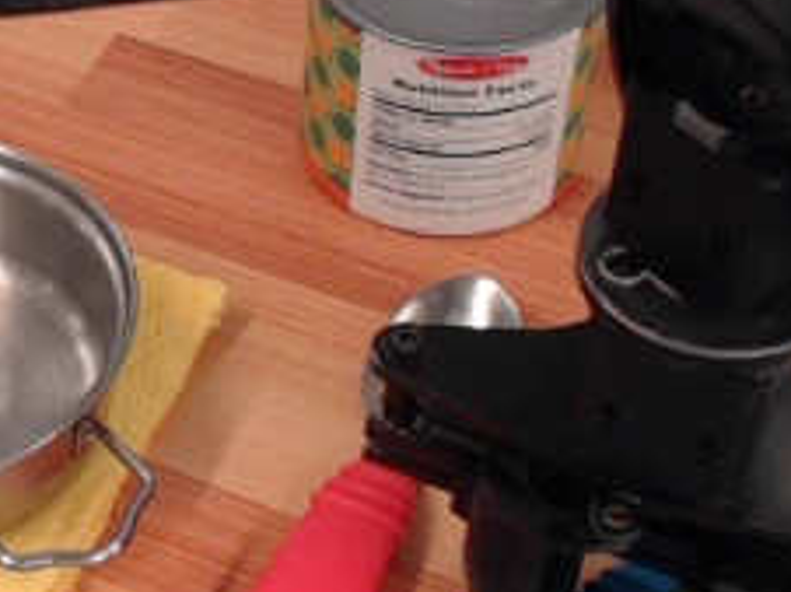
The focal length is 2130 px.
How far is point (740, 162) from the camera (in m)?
0.296
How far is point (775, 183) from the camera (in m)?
0.293
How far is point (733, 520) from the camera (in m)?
0.348
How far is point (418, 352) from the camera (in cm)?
37.5
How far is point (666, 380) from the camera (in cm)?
33.3
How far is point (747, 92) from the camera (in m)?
0.302
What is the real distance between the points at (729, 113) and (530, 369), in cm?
8.3
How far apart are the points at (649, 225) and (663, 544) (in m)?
0.076
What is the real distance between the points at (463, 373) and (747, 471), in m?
0.052
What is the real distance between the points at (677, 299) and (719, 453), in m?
0.033
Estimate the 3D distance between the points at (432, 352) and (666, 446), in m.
0.047
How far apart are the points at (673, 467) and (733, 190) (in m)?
0.064
